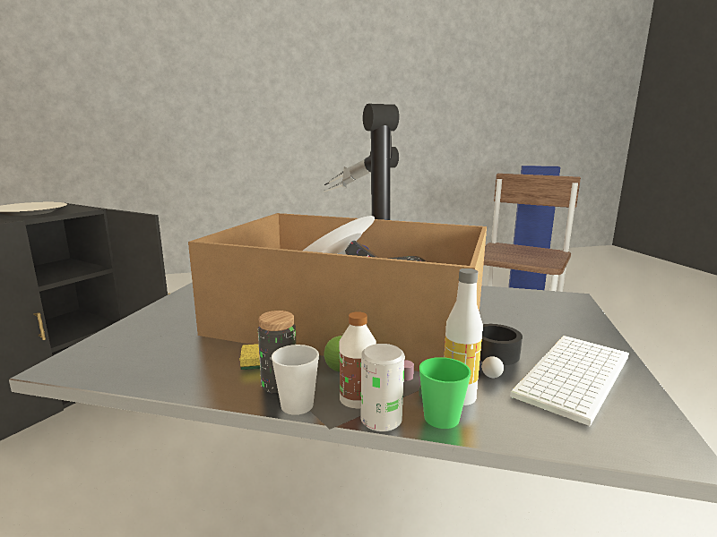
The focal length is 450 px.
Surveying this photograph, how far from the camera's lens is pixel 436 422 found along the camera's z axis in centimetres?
70.3

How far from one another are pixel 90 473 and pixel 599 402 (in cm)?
149.4

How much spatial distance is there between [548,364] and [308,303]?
484 millimetres

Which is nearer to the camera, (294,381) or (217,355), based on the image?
(294,381)

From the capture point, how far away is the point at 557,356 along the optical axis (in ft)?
2.96

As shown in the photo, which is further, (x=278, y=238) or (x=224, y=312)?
(x=278, y=238)

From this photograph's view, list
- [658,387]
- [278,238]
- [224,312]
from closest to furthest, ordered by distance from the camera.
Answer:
1. [658,387]
2. [224,312]
3. [278,238]

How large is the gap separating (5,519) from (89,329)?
76.1 cm

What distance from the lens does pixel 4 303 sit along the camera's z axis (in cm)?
152.8

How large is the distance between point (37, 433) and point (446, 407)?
164.7cm

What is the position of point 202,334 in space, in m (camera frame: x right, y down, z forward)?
(-0.356, 0.150, 1.020)

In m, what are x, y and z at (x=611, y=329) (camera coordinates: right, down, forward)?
(0.604, 0.147, 1.071)

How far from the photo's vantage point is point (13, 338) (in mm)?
1569

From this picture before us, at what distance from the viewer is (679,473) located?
2.009 feet

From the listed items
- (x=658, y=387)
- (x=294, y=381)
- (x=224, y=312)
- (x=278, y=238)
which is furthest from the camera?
(x=278, y=238)

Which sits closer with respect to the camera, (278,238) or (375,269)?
(375,269)

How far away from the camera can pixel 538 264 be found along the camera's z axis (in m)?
2.14

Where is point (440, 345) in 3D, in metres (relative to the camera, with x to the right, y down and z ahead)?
(0.154, 0.144, 0.844)

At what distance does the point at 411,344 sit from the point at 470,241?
415 millimetres

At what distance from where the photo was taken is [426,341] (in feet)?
2.79

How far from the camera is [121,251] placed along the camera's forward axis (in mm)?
1815

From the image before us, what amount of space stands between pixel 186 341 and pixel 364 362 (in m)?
0.51

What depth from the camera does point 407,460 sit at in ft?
4.93
